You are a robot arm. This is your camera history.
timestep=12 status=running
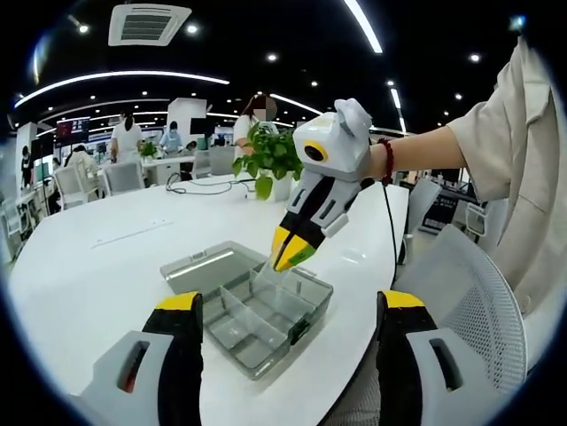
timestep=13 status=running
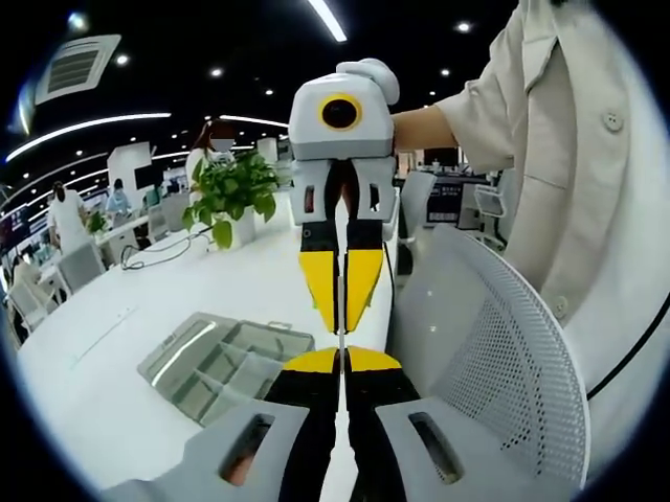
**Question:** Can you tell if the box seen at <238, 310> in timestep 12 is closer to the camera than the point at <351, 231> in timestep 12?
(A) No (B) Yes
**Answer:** B

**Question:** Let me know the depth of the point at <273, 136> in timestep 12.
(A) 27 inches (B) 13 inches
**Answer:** A

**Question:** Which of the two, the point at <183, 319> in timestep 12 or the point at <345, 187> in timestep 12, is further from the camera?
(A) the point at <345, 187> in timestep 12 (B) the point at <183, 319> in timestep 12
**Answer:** A

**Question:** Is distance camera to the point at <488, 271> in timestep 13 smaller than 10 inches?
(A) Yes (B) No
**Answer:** A

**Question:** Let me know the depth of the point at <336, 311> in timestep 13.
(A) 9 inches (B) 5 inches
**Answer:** B

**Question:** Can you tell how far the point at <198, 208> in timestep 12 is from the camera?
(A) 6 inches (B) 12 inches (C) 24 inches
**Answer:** C

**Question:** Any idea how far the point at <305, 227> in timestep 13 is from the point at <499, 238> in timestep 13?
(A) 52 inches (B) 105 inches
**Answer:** B

